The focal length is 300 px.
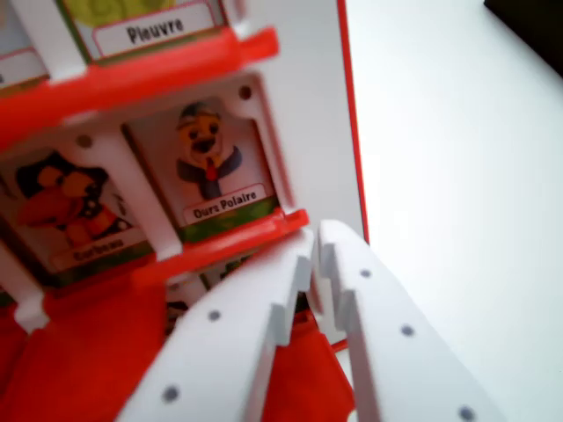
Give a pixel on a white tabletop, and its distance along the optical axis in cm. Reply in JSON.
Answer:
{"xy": [457, 193], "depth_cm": 13.2}

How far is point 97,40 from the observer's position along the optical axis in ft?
0.175

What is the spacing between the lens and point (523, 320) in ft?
0.380

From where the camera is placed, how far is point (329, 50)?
60mm

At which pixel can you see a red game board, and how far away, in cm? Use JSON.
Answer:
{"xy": [97, 352], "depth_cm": 5.5}

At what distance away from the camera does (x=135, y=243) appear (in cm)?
7.5

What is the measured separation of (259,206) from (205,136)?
23mm

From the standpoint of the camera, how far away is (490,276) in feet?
0.397

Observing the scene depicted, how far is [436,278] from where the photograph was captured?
0.120 metres

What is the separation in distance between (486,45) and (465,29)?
0.014m

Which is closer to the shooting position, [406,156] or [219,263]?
[219,263]

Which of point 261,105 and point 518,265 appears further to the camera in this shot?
point 518,265

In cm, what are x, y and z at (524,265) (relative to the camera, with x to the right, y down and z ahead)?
(9.6, 2.6, 12.2)

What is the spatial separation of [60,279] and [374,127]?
129mm

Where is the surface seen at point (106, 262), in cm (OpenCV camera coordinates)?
(-4.4, 1.5, 7.5)

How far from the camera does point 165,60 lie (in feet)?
0.142

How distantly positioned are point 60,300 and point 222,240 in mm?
37

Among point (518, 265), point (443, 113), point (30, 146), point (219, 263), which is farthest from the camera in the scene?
point (443, 113)

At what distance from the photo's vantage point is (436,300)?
118 millimetres
